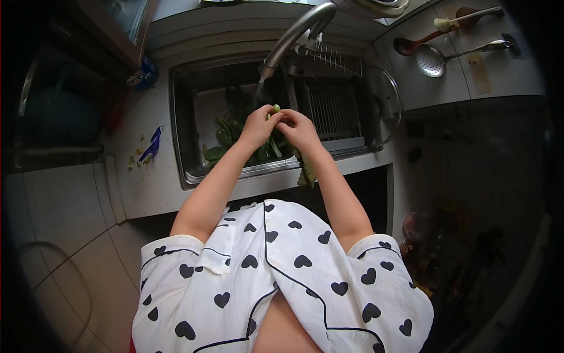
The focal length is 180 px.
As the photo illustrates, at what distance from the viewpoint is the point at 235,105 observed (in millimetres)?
698

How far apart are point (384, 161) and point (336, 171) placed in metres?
0.43

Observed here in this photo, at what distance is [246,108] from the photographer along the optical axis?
2.314 feet

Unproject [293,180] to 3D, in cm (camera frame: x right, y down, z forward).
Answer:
(4.9, 2.7, 57.5)

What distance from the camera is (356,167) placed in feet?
2.01

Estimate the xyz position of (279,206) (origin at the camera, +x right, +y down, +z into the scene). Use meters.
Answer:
(0.004, 0.070, 0.357)

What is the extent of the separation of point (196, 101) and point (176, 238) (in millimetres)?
597

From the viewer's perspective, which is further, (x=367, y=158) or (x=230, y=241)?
(x=367, y=158)

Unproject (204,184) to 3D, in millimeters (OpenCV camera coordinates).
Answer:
(-135, 24, 313)

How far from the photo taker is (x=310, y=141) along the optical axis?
0.37m

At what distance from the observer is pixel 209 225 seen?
30.5cm

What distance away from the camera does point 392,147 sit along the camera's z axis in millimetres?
656

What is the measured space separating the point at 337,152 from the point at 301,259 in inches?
19.48

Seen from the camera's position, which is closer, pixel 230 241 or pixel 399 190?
pixel 230 241

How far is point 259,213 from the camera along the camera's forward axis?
339 mm

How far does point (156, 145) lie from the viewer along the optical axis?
0.46 meters

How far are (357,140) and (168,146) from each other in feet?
2.21

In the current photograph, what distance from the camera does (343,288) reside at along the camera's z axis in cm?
18.2

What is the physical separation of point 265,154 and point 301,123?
0.32 meters

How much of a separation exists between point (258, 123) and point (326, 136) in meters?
0.42
